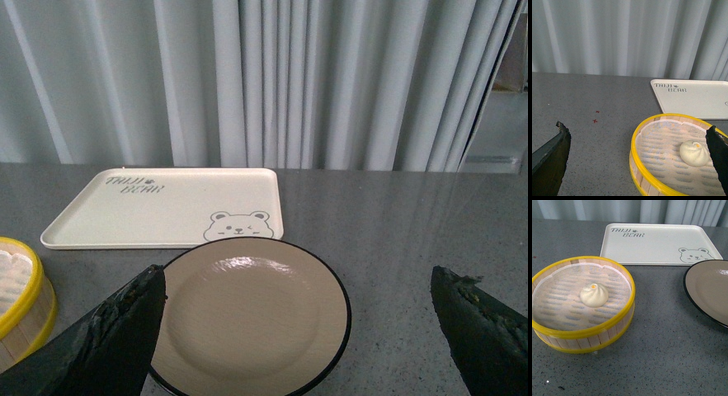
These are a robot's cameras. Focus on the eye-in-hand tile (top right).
Determine the lateral and vertical displacement of the end effector required to align it with the bun @ (695, 153) in the gripper frame.
Answer:
right: 5.5 inches, down: 7.5 inches
Would moving the gripper 7 inches in its pointing direction leave it still before the basket @ (635, 153)?
Answer:
no
In the approach direction, what's the distance between the fingertips and the bun @ (695, 153)?
Answer:
6.1 inches
in my own camera frame should I move up or down so I'm pointing straight at the basket @ (635, 153)
Answer:
down
